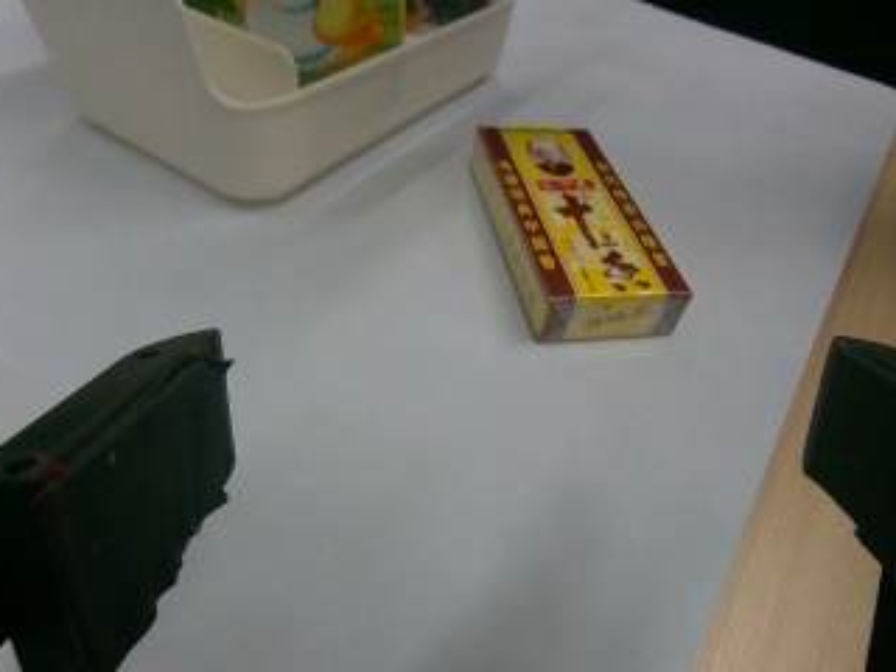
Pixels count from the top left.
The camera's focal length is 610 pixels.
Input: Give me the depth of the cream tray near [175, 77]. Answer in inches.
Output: Approx. 8.7 in.
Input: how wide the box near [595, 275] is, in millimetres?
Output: Approx. 62 mm.
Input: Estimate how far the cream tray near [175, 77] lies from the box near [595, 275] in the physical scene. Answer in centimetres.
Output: Approx. 17.0 cm.
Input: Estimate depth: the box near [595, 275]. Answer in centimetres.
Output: Approx. 22.5 cm.
